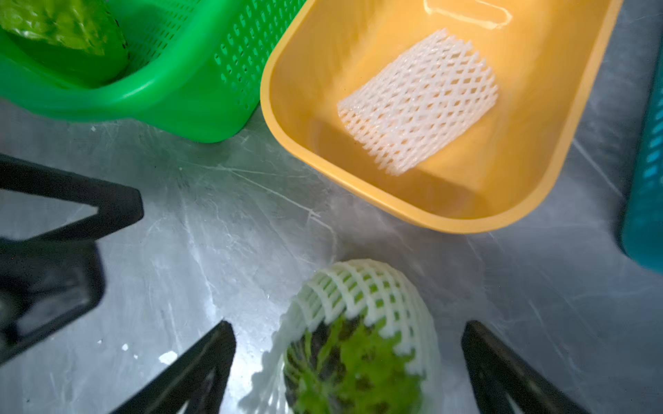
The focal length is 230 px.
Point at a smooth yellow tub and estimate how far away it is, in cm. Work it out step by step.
Location: (448, 222)
Opposite edges: (263, 117), (581, 117)
Size in pixels = 581 − 263 = 318 px
True size ≈ 16.0 cm
Depth = focal length × true size ÷ size in pixels = 230 × 16.0 ÷ 318 = 11.6 cm
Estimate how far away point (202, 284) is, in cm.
17.5
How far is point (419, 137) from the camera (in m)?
0.150
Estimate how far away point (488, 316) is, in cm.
15.2
